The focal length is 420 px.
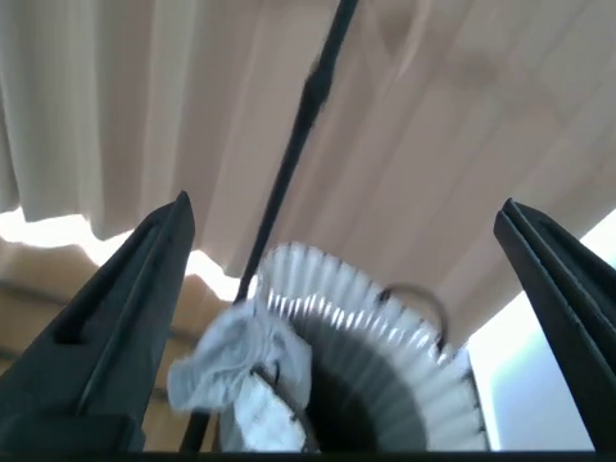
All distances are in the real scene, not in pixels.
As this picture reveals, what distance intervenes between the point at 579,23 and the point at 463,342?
83.6 cm

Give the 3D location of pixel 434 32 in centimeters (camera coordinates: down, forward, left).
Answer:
(-36.1, 74.4, -23.0)

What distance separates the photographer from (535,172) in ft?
3.012

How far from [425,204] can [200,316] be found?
623mm

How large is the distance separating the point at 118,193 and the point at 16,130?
0.804 feet

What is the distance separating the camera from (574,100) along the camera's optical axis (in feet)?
2.665

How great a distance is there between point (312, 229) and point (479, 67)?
21.17 inches

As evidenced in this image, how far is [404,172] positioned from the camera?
0.969 m

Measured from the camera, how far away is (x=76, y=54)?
2.558ft

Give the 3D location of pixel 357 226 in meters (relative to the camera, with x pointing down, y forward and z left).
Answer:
(-0.012, 1.093, -0.131)

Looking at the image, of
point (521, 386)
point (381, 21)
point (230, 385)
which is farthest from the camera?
point (521, 386)

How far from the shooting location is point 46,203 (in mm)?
1049

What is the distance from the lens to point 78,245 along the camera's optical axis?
1.034m

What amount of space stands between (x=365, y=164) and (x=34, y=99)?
71.1cm

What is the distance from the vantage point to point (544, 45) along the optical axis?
29.41 inches

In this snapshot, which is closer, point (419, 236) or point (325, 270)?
point (325, 270)

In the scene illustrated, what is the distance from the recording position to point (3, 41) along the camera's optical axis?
756 millimetres

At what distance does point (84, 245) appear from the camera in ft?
3.413

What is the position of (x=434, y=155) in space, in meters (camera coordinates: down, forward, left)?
(-0.170, 0.934, -0.288)

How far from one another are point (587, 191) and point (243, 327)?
0.859 metres

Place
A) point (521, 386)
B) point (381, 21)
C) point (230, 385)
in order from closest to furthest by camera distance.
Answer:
point (230, 385) < point (381, 21) < point (521, 386)

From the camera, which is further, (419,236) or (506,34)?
(419,236)
